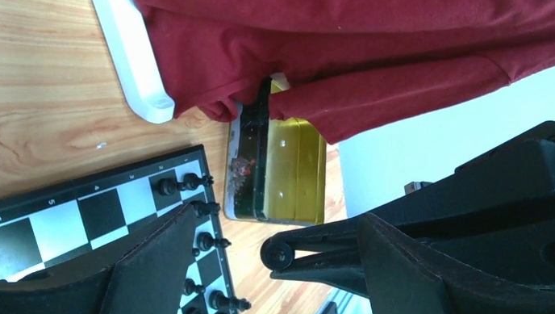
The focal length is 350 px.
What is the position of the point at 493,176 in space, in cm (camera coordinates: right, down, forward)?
(8.2, 0.7, 13.2)

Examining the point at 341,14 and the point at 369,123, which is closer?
the point at 341,14

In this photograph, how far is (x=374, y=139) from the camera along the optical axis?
766mm

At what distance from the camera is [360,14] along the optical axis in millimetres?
268

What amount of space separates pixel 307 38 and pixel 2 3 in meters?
0.230

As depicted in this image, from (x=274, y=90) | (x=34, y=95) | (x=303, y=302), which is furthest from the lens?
(x=303, y=302)

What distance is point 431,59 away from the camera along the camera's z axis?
0.992 ft

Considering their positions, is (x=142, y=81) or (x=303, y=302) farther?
(x=303, y=302)

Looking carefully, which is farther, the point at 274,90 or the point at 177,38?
the point at 274,90

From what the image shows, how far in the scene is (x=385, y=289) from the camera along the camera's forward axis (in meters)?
0.102

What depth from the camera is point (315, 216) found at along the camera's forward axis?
0.524 metres

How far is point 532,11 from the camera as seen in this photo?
0.816 ft

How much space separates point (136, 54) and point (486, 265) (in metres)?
0.287

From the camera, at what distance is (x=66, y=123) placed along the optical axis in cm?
25.8

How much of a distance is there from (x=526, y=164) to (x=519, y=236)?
26 millimetres

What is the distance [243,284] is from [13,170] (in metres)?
0.285

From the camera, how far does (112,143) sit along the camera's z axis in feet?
0.950

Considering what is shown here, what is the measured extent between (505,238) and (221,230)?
0.294 meters

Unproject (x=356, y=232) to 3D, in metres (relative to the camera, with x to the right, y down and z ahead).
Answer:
(0.033, 0.032, 0.144)

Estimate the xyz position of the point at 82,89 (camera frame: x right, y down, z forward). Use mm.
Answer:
(-152, -53, 271)

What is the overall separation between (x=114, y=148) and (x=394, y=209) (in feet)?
0.773

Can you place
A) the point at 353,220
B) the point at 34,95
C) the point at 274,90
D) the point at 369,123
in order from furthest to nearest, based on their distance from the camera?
the point at 274,90 > the point at 369,123 > the point at 34,95 > the point at 353,220

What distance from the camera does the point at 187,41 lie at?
32.1cm
